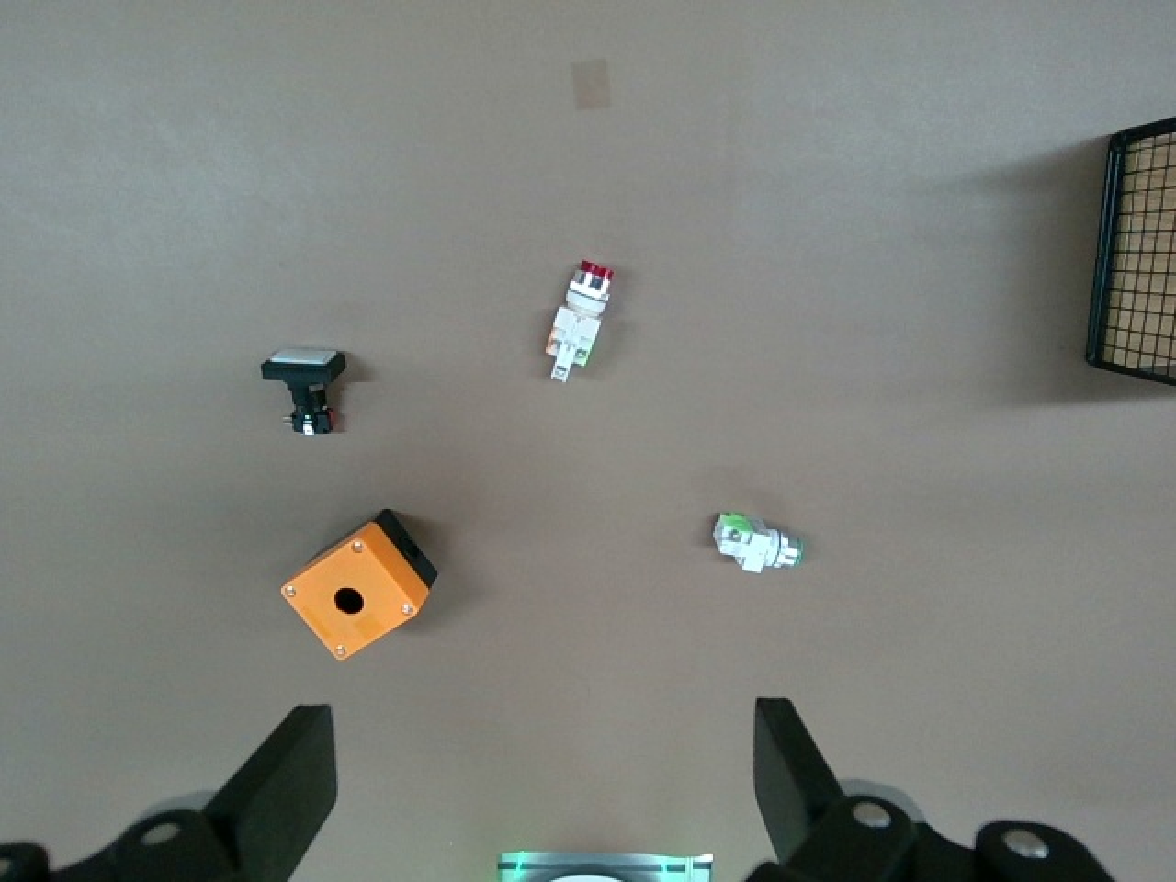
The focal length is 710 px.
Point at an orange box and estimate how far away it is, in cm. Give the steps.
Position in the image: (357, 587)
Edge pixels: (311, 628), (417, 549)
Span in pixels = sqrt((417 - 311)^2 + (628 - 549)^2) = 132 px
True span ≈ 9.5 cm
Depth = focal length * true span / span in pixels = 710 * 9.5 / 132 = 51.1 cm
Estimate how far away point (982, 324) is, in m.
0.51
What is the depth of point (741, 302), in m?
0.51
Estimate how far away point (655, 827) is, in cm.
64.4
